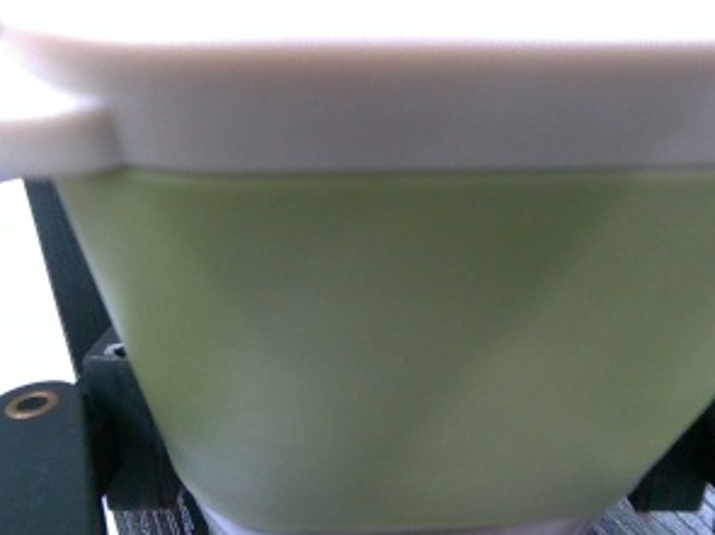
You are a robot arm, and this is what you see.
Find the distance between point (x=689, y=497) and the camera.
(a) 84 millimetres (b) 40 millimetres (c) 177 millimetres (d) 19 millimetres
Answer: a
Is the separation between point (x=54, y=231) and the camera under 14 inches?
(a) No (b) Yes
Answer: a
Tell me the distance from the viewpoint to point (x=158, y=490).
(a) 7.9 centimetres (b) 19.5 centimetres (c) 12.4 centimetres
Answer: a
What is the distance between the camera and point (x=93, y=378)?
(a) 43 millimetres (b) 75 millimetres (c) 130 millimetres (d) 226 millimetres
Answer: b
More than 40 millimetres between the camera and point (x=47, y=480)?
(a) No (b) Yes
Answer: b
